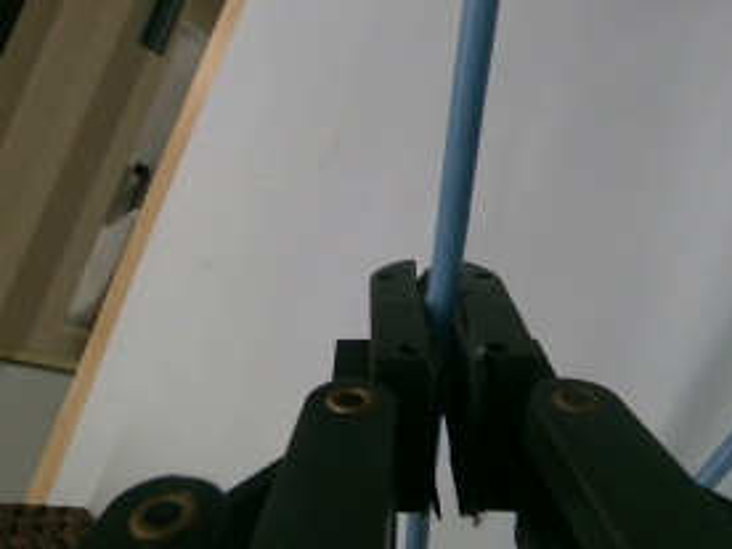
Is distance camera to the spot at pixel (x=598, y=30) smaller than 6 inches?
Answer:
no
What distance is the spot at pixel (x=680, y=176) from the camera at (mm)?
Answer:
around 173 millimetres
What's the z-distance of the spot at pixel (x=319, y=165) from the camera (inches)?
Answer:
around 12.2 inches
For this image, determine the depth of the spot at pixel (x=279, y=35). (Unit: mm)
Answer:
around 388 millimetres
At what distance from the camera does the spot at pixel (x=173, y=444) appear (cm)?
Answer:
around 32.3 centimetres
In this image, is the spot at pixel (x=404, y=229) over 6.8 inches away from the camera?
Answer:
yes
